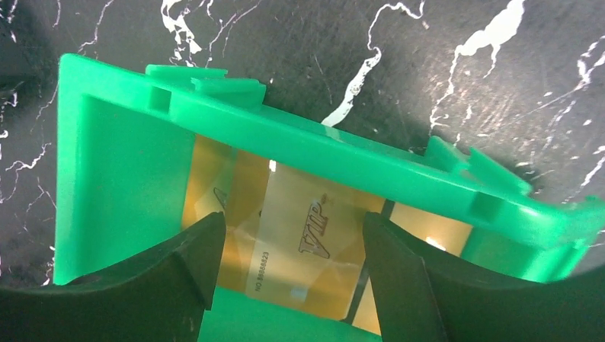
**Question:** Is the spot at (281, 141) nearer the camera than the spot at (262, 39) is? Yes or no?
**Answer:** yes

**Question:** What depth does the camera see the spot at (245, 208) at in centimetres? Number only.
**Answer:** 16.4

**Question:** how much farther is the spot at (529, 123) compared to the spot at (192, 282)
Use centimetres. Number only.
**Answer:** 3.8

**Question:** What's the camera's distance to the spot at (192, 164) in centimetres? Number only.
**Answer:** 16.7

